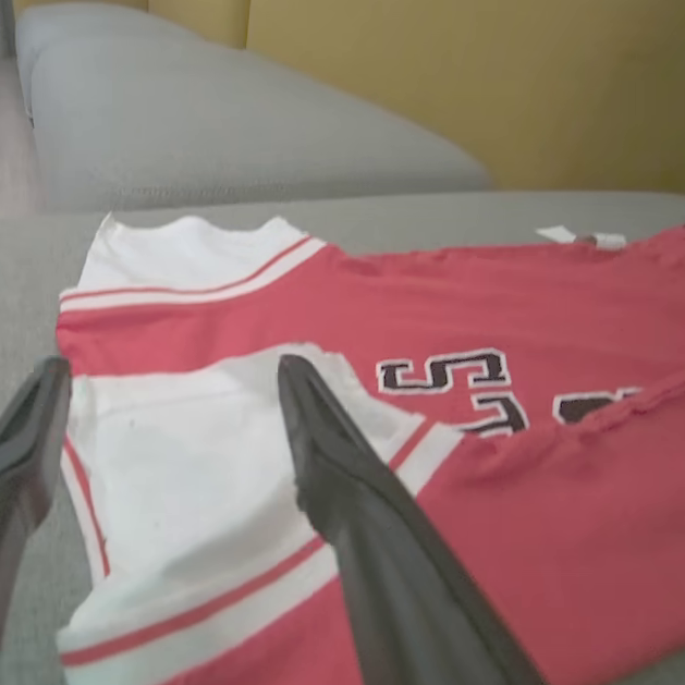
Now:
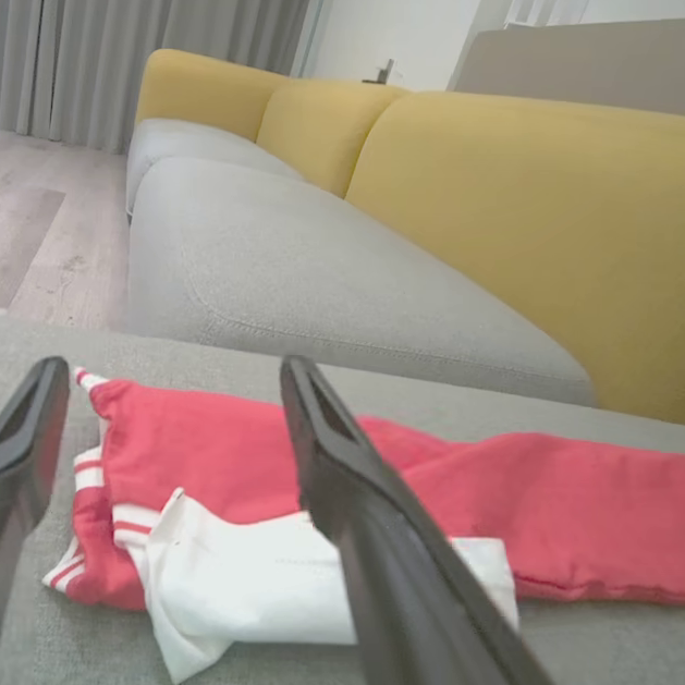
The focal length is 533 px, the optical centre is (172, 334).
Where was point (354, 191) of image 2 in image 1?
[252, 38]
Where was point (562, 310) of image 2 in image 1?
[456, 112]
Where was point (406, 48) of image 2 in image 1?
out of view
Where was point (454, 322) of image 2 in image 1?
[351, 143]
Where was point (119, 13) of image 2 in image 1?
out of view
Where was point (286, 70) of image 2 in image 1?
out of view
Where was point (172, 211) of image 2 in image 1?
[64, 97]
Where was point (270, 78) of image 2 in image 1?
out of view
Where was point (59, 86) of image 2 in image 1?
out of view
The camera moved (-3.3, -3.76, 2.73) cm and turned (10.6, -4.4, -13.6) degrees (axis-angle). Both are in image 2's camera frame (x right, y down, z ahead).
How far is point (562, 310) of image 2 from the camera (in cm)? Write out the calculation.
In image 1: (456, 112)
Lens distortion: too large to triangulate
Depth by eye ≈ 77.6 cm
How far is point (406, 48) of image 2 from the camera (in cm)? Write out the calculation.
In image 1: out of view, so can't triangulate
Depth by eye ≈ 197.1 cm
